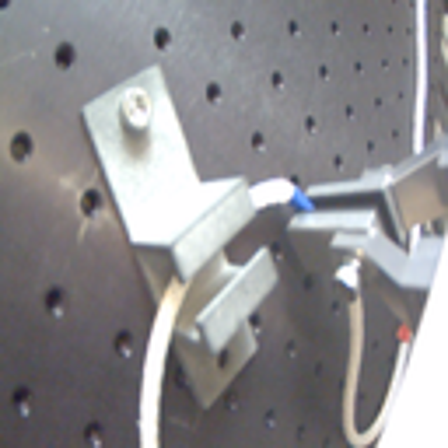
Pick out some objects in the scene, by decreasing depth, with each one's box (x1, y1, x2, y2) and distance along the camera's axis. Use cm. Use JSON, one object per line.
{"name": "white cable", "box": [343, 294, 410, 448], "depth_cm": 19.7}
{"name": "metal screw", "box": [119, 88, 150, 133], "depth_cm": 10.7}
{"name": "white cable", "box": [140, 276, 189, 448], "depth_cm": 10.1}
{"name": "silver metal bracket", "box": [84, 66, 276, 406], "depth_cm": 10.0}

